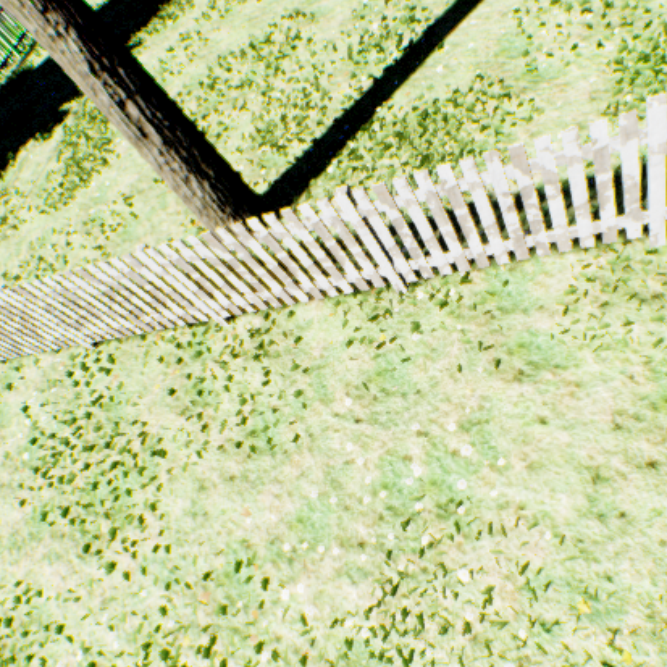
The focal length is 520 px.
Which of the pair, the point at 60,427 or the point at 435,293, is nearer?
the point at 435,293

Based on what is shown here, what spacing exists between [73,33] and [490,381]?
5222mm

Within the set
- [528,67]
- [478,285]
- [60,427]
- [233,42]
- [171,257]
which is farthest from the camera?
[233,42]

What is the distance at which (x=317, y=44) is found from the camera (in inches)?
398

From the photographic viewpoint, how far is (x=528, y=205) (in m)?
4.38

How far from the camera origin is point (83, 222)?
35.7 ft

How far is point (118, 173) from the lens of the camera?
1137 cm

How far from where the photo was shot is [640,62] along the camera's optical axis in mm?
5789

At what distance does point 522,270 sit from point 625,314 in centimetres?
113

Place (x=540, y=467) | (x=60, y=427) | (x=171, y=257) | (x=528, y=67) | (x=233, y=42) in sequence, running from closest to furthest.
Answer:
(x=540, y=467), (x=171, y=257), (x=528, y=67), (x=60, y=427), (x=233, y=42)

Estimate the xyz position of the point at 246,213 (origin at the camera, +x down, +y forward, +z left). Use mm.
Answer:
(-1518, 7364, 1090)

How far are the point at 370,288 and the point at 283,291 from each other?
0.99 meters

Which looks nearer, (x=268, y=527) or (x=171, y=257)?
(x=268, y=527)

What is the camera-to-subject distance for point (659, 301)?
4125mm

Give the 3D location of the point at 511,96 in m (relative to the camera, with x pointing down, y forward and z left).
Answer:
(-2.90, 6.61, -2.24)

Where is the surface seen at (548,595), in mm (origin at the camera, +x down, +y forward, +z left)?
(1879, 3323, -1539)

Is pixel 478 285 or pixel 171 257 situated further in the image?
pixel 171 257

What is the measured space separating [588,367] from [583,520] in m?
1.32

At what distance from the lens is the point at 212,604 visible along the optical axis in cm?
475

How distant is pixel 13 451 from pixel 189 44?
31.9ft

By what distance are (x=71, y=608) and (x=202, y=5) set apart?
45.7ft

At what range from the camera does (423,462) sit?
4428 millimetres

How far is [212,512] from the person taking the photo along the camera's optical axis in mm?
5364
